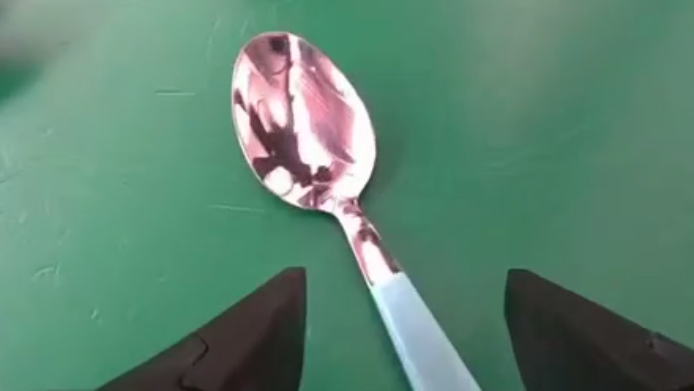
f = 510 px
the surface at (305, 155) camera range: 14 cm
the surface at (22, 48) camera depth: 18 cm
closest between the surface at (30, 240) and the surface at (136, 35): the surface at (30, 240)
the surface at (130, 254) camera range: 15 cm
the surface at (527, 52) distance from lens: 17 cm
lens-to-surface at (71, 245) distance: 15 cm
3D distance between the surface at (22, 48) and the surface at (30, 240): 8 cm
